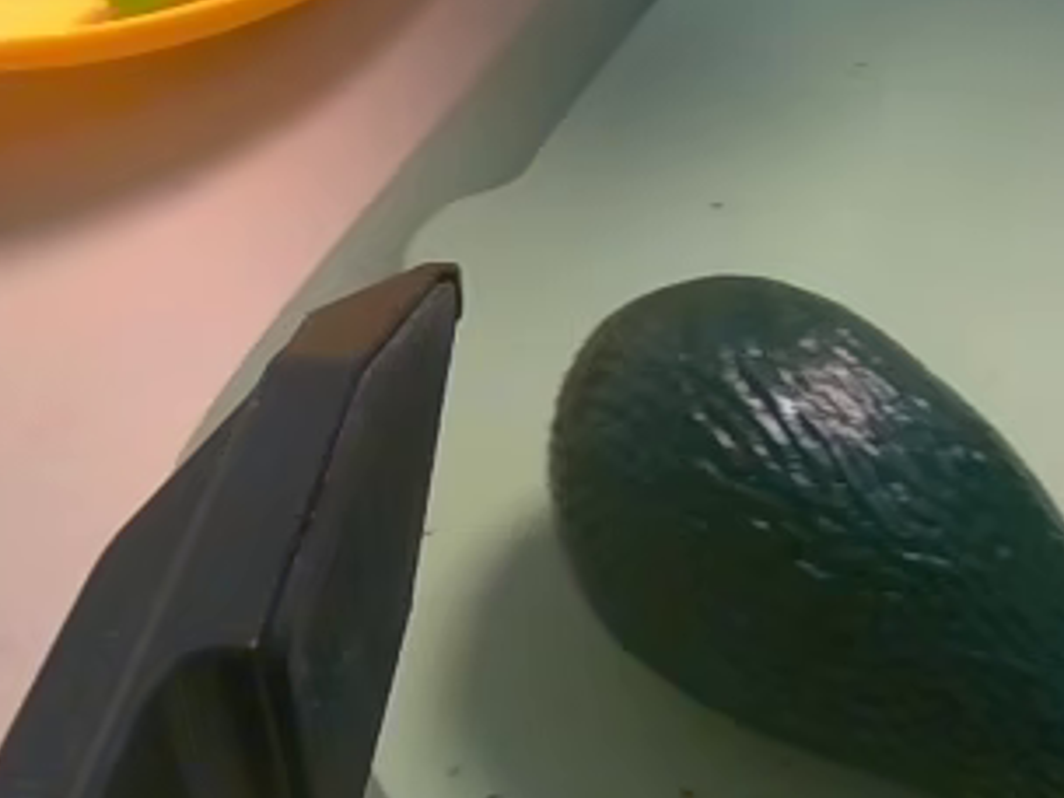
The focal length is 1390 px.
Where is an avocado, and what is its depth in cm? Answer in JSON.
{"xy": [799, 523], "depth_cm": 16.2}
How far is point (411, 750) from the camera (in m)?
0.198
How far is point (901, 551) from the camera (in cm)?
16.2
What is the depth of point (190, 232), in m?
0.265
